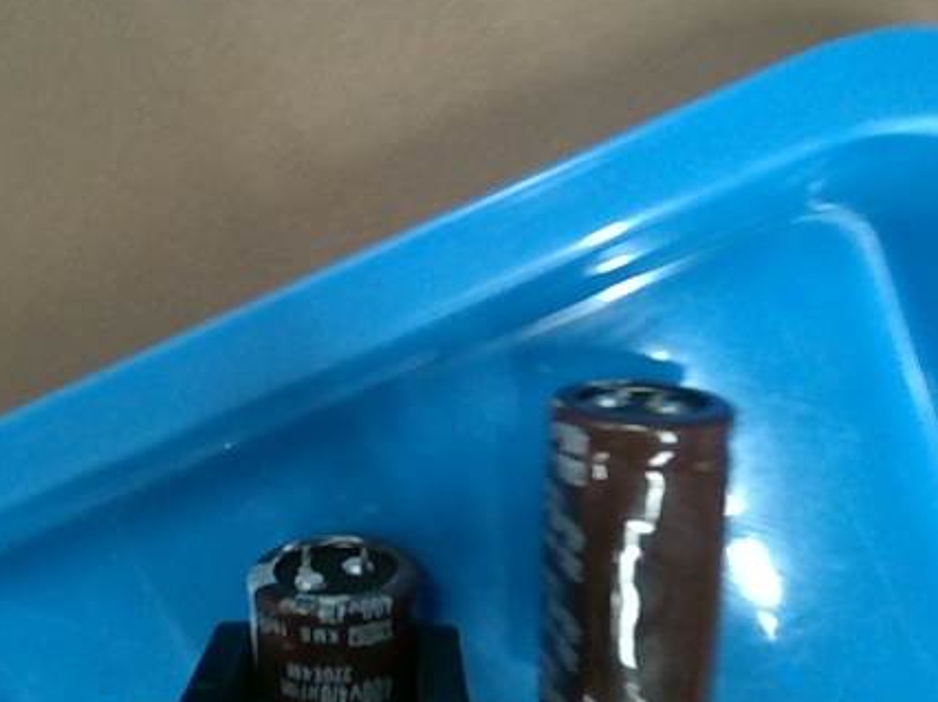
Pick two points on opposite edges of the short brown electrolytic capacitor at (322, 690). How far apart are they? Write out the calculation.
Real size ≈ 2.7 cm
Endpoints: (257, 693), (417, 688)
Apparent size = √((417 − 257)² + (693 − 688)²) = 160 px
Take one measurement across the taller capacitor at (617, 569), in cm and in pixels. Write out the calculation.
Real size ≈ 2.8 cm
Endpoints: (547, 567), (723, 573)
Apparent size = √((723 − 547)² + (573 − 567)²) = 176 px
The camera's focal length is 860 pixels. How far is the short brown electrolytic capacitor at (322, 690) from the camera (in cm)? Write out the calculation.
Distance = focal length × real size / apparent size = 860 × 2.7 / 160 = 14.5 cm
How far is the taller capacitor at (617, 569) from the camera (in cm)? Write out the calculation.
Distance = focal length × real size / apparent size = 860 × 2.8 / 176 = 13.7 cm
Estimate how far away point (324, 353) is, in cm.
12.2
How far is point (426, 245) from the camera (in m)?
0.118
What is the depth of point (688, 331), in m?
0.149
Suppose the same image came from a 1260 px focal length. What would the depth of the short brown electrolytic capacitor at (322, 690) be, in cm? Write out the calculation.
Distance = focal length × real size / apparent size = 1260 × 2.7 / 160 = 21.3 cm
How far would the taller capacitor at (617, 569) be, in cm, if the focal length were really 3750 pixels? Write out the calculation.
Distance = focal length × real size / apparent size = 3750 × 2.8 / 176 = 59.7 cm
